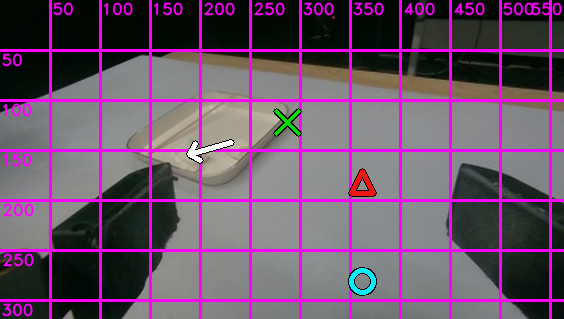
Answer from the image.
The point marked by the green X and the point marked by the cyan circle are twenty-one centimetres apart.
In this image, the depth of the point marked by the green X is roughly thirty-five centimetres.
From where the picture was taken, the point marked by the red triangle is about twenty-six centimetres away.
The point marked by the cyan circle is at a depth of nineteen centimetres.
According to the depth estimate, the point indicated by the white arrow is thirty centimetres from the camera.
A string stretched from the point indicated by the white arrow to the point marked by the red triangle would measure eighteen centimetres.
